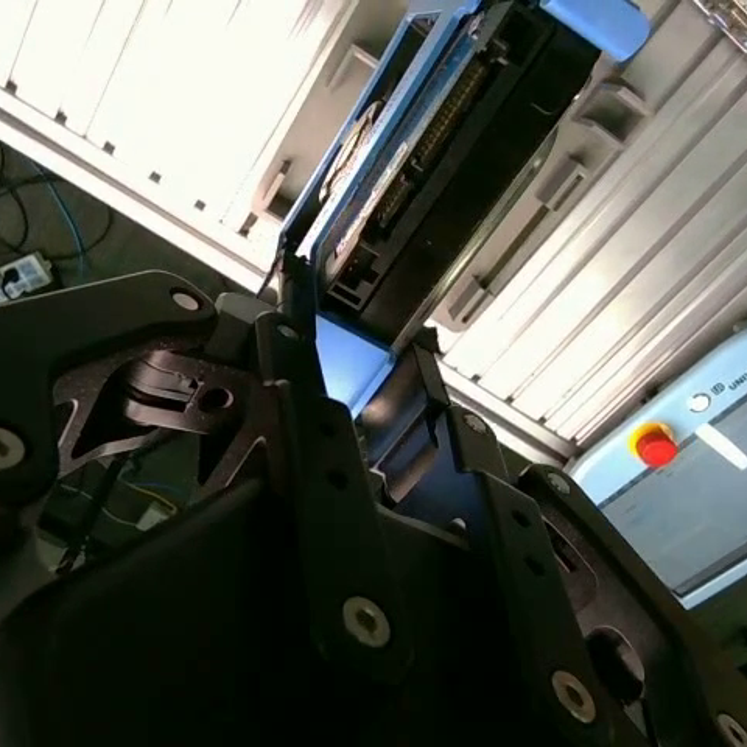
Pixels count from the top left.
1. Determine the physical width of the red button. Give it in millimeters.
34 millimetres
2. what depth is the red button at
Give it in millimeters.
514 millimetres
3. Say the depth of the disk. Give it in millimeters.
132 millimetres
